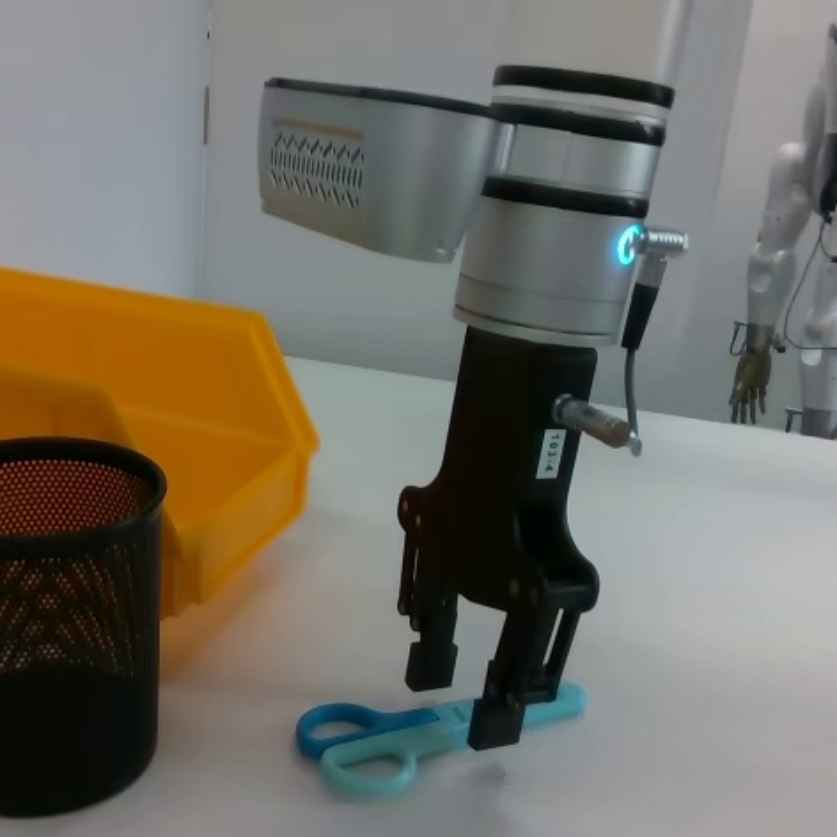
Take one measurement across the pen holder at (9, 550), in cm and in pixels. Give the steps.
Physical size ~ 12.8 cm
Edges: (32, 440), (64, 811)
Size in pixels = sqrt((64 - 32)**2 + (811 - 440)**2) = 372 px
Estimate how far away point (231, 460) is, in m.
0.53
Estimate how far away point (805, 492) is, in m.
0.67
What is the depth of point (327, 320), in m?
0.88
